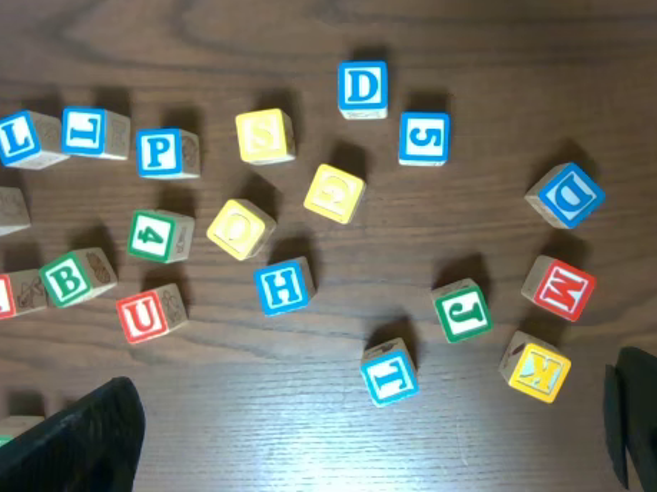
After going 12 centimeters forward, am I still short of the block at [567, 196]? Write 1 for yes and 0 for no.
1
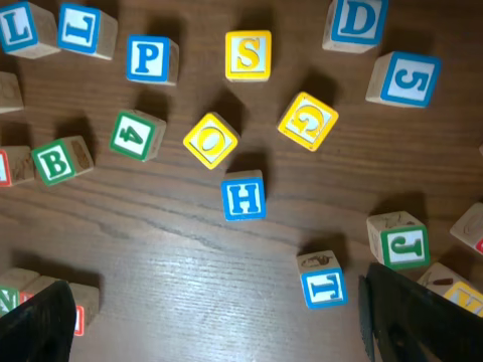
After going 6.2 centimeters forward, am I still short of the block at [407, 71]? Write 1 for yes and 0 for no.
1
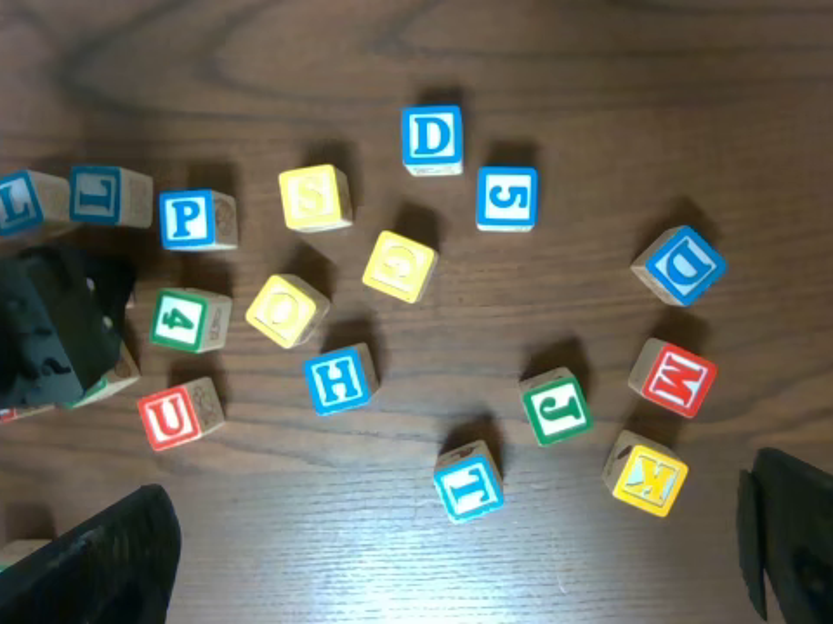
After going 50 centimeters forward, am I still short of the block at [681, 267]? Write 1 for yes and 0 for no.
0
